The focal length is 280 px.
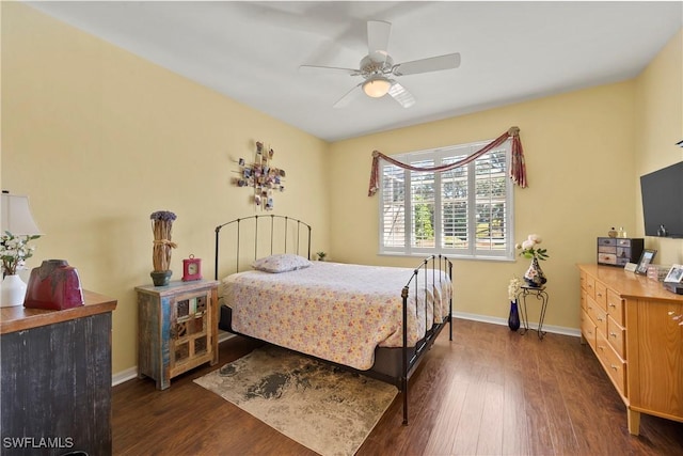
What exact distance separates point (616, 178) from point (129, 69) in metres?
5.06

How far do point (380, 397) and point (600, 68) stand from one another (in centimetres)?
373

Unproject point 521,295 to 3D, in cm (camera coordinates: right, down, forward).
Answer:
(229, 86, 354)

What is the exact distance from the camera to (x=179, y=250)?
287cm

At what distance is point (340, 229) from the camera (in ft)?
16.4

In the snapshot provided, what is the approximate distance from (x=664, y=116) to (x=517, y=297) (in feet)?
7.15

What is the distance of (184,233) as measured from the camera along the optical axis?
2.92 metres

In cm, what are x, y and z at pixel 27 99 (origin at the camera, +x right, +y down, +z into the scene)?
(-222, -91, 196)

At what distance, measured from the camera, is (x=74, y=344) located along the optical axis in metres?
1.34

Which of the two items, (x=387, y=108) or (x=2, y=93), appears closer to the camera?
(x=2, y=93)

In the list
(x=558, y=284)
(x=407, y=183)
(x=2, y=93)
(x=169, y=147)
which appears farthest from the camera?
(x=407, y=183)

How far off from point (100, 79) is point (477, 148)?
4.17 metres

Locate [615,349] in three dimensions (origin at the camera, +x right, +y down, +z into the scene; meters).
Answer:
(1.90, 0.85, 1.93)

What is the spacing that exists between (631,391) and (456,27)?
2772 mm

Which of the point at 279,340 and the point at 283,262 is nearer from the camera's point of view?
the point at 279,340

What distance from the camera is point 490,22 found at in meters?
2.13

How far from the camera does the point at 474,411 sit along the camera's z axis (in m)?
1.96

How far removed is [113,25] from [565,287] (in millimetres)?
5132

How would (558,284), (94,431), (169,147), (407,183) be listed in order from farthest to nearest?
(407,183) → (558,284) → (169,147) → (94,431)

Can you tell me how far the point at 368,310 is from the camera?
207 centimetres

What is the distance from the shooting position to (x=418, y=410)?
198 cm

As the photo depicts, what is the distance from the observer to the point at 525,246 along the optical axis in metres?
3.21
